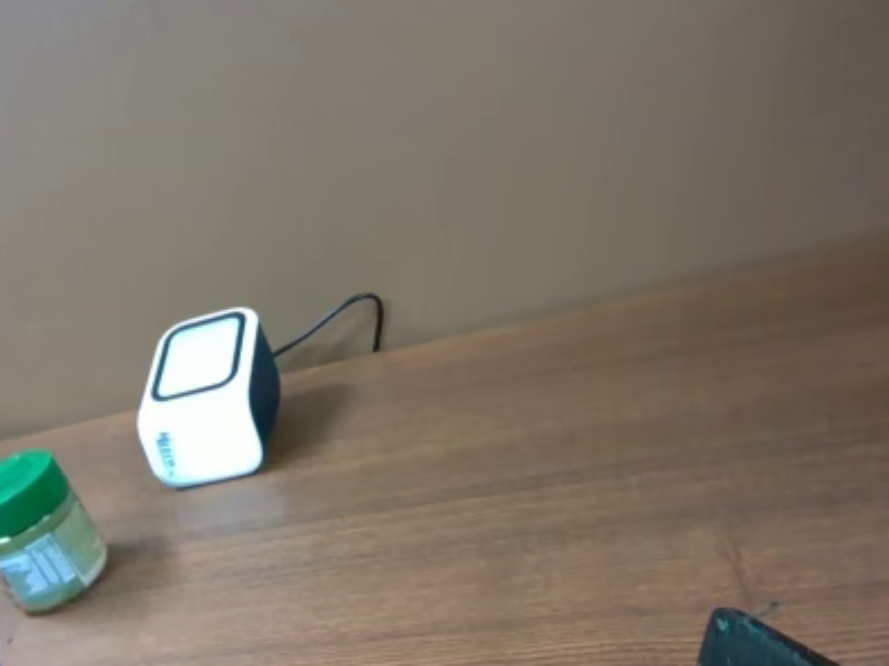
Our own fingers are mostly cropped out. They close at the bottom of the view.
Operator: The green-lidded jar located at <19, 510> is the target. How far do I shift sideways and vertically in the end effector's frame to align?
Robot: 19.5 centimetres to the left and 17.8 centimetres down
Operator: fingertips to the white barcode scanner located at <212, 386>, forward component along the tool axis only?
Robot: 40.0 centimetres
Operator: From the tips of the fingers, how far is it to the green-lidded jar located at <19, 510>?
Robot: 38.5 centimetres
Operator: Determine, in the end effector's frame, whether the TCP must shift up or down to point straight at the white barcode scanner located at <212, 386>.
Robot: down
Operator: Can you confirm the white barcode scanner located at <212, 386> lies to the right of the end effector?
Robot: no
